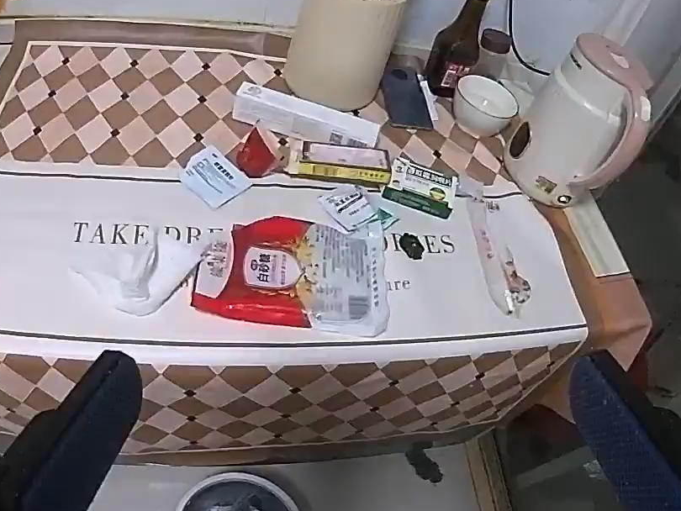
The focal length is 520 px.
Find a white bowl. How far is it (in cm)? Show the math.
Position in the image: (484, 102)
Endpoints: (456, 85), (506, 126)
Size in pixels = sqrt((506 - 456)^2 + (126 - 85)^2) = 65 px
True size: about 10.9 cm
Distance = focal length * true size / size in pixels = 520 * 10.9 / 65 = 87.2 cm
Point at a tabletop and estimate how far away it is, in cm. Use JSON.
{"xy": [13, 294], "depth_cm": 46.4}
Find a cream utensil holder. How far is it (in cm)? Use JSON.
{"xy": [345, 44], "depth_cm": 70.9}
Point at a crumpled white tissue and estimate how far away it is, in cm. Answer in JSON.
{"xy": [140, 274], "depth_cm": 52.0}
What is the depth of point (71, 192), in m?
0.570
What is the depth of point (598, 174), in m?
0.667
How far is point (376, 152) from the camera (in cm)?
72.6
